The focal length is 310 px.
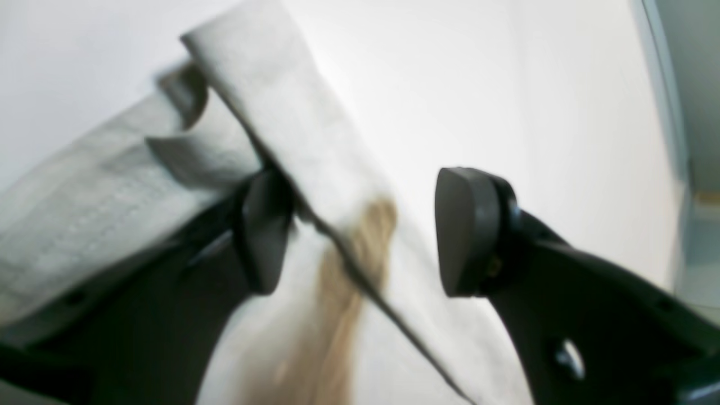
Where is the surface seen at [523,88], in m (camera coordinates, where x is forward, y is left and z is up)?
(0.217, -0.113, 0.084)

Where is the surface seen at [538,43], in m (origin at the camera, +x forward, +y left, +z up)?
(0.228, -0.129, 0.122)

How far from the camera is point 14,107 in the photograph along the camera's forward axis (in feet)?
0.256

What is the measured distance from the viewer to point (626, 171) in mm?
346

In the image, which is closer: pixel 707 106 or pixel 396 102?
pixel 396 102

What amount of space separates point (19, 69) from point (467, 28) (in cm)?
19.8

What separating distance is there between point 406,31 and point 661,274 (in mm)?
559

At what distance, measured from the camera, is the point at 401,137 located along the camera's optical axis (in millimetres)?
154

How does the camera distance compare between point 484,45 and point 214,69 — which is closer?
point 214,69

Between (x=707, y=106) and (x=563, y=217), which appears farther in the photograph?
(x=707, y=106)

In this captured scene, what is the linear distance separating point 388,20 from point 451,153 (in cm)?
7.6

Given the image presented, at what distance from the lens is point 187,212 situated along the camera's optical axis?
9.4 cm

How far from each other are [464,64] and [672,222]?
53.8cm

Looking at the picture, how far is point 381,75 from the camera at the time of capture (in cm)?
14.6

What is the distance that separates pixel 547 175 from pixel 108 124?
26.4 cm

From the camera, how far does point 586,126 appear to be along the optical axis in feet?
0.913

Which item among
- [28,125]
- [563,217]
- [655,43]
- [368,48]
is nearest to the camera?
[28,125]

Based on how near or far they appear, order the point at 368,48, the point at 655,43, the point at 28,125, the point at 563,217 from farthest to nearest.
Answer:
the point at 655,43
the point at 563,217
the point at 368,48
the point at 28,125

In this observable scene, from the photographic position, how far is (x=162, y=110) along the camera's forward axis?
3.54 inches

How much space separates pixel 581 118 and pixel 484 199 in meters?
0.265

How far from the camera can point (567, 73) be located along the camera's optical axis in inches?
9.99

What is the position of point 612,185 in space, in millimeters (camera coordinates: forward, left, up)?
(320, -260, 22)

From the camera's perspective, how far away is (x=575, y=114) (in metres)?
0.265
